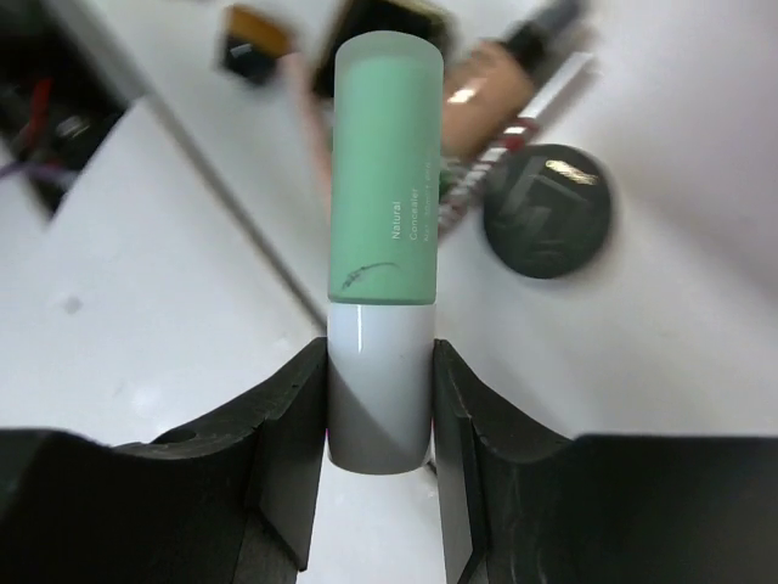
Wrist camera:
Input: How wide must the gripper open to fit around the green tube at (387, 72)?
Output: 0.029 meters
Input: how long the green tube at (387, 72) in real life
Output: 0.073 meters
